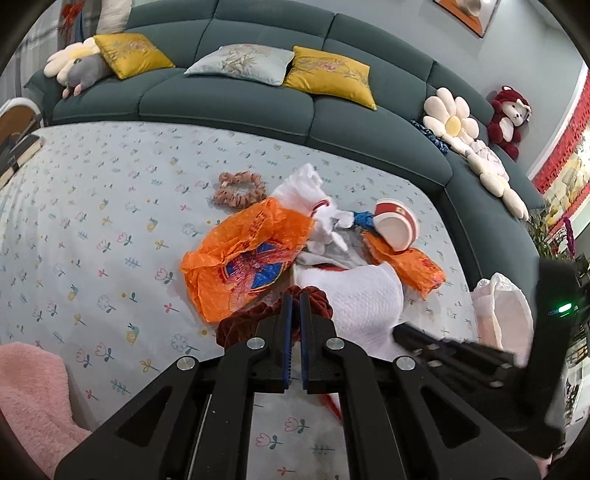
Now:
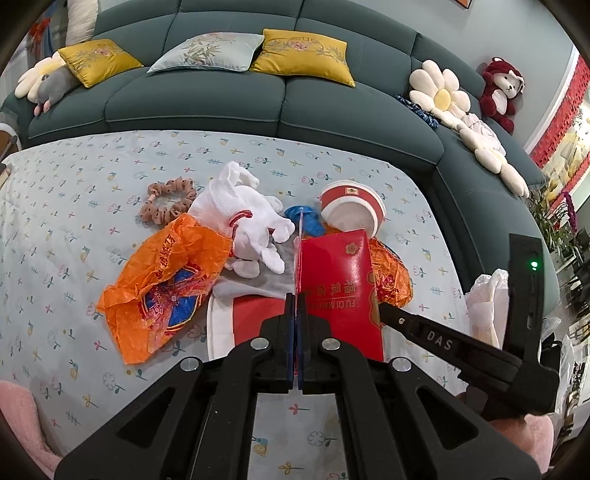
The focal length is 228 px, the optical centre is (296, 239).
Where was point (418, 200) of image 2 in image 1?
[432, 213]
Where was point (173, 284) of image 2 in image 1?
[256, 254]
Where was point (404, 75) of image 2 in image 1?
[419, 101]
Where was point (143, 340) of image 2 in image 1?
[224, 301]
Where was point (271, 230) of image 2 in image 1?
[336, 219]
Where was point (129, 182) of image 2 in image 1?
[194, 168]
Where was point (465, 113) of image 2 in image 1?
[474, 139]
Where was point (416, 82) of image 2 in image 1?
[430, 108]
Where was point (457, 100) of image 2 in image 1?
[466, 127]
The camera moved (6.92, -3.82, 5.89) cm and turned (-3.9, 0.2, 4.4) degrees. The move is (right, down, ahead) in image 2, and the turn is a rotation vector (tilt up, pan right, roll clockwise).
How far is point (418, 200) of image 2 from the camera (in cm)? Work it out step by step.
In image 1: (432, 213)
Lens distortion: too large to triangulate
Depth by eye: about 36.9 cm
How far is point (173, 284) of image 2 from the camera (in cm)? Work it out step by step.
In image 1: (256, 254)
Lens distortion: too large to triangulate
Depth by eye: about 18.0 cm
